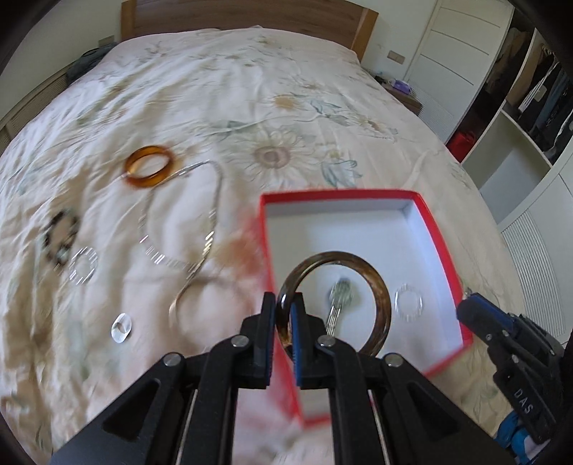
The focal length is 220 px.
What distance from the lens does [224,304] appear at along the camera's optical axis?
183 mm

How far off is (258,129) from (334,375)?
1.132 feet

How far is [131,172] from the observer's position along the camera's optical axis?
0.231 meters

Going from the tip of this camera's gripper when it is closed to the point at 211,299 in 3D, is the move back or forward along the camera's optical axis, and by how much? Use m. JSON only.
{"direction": "forward", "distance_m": 0.052}

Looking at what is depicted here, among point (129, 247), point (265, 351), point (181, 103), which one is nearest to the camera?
point (265, 351)

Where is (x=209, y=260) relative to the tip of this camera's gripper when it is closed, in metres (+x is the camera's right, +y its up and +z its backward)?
(-0.069, 0.016, -0.067)

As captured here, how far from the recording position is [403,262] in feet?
0.775

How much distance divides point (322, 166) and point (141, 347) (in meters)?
0.302

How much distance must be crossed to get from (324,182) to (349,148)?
112mm

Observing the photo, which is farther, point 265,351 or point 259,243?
point 259,243

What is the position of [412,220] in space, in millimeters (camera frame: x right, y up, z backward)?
(173, 27, -258)

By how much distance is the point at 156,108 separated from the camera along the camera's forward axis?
30.5cm

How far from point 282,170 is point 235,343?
9.28 inches

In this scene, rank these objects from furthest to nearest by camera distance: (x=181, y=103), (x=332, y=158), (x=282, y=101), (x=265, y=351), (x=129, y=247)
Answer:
(x=282, y=101)
(x=181, y=103)
(x=332, y=158)
(x=129, y=247)
(x=265, y=351)

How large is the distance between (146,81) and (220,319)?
676 mm

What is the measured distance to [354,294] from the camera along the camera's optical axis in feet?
0.682

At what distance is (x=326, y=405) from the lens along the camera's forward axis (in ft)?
0.483

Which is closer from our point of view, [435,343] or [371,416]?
[371,416]

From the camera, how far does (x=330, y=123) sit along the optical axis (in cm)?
37.4

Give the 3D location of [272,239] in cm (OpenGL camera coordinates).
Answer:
(-1.2, 0.1, -22.3)

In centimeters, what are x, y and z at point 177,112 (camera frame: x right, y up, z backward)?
(-19.5, 23.5, -31.8)

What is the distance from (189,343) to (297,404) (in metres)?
0.102

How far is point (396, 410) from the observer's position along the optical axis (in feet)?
0.141

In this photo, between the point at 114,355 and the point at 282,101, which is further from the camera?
the point at 282,101

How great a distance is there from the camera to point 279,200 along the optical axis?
213mm

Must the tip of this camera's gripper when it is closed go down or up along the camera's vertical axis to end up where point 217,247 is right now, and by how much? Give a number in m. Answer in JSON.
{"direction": "up", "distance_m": 0.029}

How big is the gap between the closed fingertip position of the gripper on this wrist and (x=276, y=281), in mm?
73
